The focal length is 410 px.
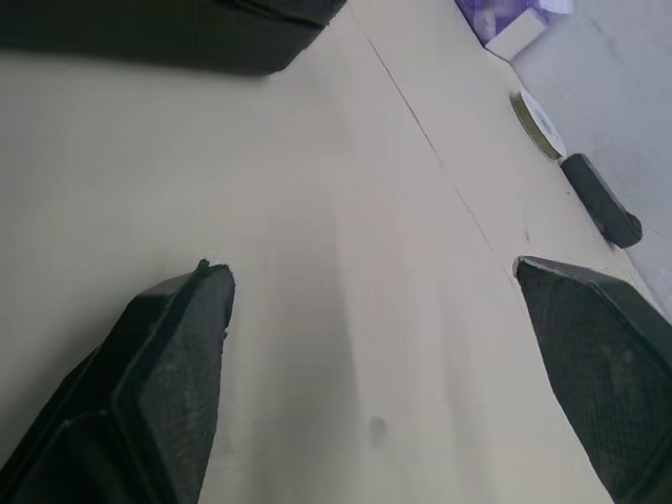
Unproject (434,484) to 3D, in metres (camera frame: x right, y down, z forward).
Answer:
(0.028, 0.064, 0.114)

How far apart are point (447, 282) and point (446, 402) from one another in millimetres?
52

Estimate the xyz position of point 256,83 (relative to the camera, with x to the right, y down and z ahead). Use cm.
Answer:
(-2.8, -6.1, 14.5)

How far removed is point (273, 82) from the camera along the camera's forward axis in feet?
0.499

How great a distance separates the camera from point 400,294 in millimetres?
145

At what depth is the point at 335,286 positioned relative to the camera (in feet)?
0.411

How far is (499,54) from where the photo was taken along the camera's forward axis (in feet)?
1.683

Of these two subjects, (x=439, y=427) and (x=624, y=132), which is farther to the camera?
(x=624, y=132)

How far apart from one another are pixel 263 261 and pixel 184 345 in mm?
46

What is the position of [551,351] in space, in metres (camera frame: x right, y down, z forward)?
(0.045, 0.020, 0.085)

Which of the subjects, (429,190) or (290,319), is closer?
(290,319)

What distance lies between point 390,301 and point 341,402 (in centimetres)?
4.3

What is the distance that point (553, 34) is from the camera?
1.681 feet

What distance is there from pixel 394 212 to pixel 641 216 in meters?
0.482

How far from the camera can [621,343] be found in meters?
0.063

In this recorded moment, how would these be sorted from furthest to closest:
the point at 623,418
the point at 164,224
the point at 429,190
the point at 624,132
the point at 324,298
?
the point at 624,132
the point at 429,190
the point at 324,298
the point at 164,224
the point at 623,418

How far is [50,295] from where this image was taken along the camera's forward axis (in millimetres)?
74

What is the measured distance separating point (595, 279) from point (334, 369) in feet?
0.217

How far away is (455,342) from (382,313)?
37 millimetres

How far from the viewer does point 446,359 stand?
14.5 cm

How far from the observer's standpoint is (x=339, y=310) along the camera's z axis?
12.2cm

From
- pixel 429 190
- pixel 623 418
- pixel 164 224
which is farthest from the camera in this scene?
pixel 429 190

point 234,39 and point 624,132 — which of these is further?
point 624,132
